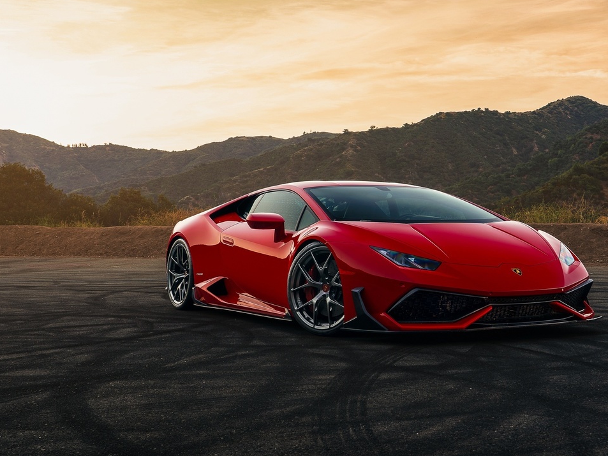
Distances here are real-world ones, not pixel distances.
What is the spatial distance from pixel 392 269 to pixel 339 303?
615 mm

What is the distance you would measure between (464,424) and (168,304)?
5.71 metres

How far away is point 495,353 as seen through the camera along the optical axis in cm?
572

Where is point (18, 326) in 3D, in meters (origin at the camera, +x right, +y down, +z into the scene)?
(-2.54, 0.88, 7.62)

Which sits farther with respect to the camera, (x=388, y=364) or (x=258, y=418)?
(x=388, y=364)

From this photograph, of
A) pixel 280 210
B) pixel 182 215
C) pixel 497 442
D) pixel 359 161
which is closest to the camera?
pixel 497 442

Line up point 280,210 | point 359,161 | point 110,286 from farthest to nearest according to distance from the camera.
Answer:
1. point 359,161
2. point 110,286
3. point 280,210

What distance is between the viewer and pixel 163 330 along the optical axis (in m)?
7.28

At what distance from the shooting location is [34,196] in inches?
1805

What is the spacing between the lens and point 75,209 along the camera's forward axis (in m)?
41.4

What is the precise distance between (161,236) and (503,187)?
4241 cm

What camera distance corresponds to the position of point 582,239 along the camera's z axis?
651 inches

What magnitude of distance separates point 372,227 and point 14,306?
4613mm

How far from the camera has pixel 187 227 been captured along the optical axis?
880cm

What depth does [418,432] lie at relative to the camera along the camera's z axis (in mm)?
3830

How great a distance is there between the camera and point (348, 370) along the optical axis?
530 centimetres

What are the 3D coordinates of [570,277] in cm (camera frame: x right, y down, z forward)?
(211, 40, 643)

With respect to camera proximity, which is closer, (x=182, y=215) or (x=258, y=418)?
(x=258, y=418)

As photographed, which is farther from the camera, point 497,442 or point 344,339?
point 344,339

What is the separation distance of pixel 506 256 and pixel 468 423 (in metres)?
2.62

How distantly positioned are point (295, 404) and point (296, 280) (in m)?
2.49

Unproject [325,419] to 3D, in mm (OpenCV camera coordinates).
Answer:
(109, 952, 4114)

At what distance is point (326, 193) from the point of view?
7.49 metres
